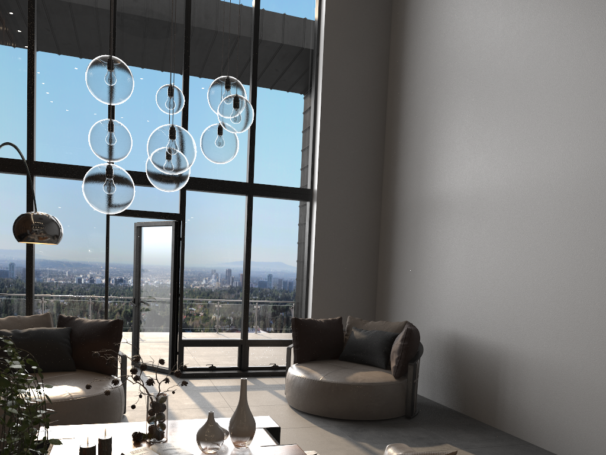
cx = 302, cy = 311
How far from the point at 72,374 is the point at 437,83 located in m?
4.94

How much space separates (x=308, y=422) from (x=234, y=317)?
252 centimetres

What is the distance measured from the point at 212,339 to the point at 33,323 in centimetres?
239

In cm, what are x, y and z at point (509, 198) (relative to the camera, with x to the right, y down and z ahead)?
(190, -104, 476)

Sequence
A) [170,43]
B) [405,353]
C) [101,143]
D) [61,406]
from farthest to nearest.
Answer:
[170,43] → [405,353] → [61,406] → [101,143]

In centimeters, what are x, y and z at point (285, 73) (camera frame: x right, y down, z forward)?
(-23, -316, 686)

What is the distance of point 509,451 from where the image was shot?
4.21 metres

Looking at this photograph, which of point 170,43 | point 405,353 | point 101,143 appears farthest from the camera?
point 170,43

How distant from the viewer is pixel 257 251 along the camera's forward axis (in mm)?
6930

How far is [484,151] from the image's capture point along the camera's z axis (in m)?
5.10

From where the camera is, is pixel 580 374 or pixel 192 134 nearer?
pixel 580 374

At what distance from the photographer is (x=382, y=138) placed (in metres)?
7.09

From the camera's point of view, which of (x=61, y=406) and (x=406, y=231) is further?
(x=406, y=231)

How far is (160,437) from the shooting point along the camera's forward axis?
9.69 feet

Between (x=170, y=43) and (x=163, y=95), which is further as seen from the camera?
(x=170, y=43)

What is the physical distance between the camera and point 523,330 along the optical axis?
4.56 metres

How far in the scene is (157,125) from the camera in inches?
252

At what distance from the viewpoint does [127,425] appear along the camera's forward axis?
10.8ft

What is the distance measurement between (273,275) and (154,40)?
322 centimetres

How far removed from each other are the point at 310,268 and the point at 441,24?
326 cm

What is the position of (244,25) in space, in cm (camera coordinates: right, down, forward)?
(-76, -367, 664)

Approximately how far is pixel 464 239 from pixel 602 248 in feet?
5.53

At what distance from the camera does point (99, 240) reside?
248 inches
